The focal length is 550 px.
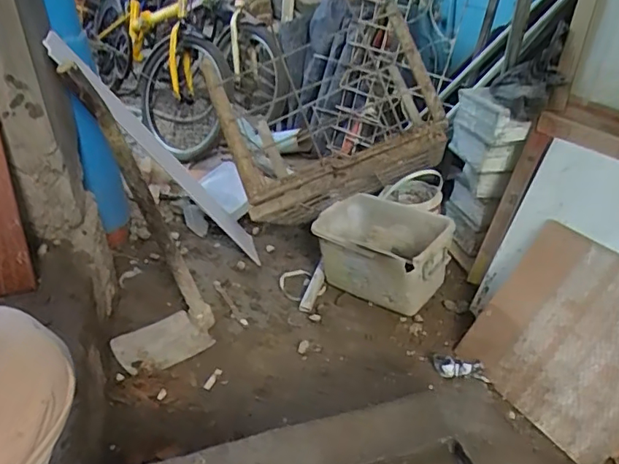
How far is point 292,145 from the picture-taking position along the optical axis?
2.45 m

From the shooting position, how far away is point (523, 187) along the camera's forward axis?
1463 mm

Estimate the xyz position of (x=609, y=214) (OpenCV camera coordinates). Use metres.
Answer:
(0.683, -0.039, 1.244)

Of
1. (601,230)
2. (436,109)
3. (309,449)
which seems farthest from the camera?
(436,109)

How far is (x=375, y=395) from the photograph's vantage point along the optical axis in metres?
1.27

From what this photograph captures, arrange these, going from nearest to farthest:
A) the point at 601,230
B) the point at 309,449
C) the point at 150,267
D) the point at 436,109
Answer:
1. the point at 309,449
2. the point at 601,230
3. the point at 436,109
4. the point at 150,267

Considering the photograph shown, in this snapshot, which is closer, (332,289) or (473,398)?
(473,398)

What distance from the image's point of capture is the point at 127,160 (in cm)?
118.3

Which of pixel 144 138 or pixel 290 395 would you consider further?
pixel 144 138

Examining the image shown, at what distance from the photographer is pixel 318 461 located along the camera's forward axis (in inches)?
35.56

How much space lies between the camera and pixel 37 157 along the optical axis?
131.4 centimetres

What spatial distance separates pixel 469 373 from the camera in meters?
1.35

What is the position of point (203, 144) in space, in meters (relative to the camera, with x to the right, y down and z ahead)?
(-0.519, -0.430, 2.670)

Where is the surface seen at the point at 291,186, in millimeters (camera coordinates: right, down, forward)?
(-47, -119, 1430)

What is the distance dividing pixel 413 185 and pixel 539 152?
481mm

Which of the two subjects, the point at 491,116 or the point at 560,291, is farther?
the point at 491,116

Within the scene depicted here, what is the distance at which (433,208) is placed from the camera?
1.72 metres

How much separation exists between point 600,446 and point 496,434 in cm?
34.6

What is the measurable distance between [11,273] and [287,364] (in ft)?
2.27

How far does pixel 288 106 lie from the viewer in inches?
99.07

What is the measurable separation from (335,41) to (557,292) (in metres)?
1.60

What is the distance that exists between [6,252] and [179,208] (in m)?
0.91

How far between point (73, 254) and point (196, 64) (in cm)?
160.7
